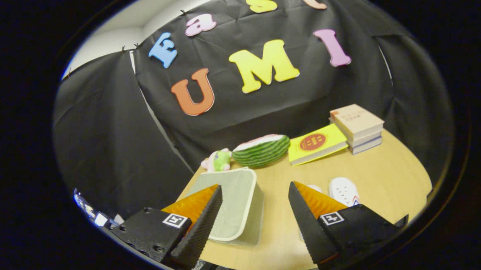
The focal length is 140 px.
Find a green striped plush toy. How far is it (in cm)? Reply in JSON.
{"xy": [264, 150], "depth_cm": 59.2}
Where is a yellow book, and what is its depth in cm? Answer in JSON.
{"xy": [316, 145], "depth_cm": 56.4}
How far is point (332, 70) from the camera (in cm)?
60.7
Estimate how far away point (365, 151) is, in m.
0.45
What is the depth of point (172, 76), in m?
0.76
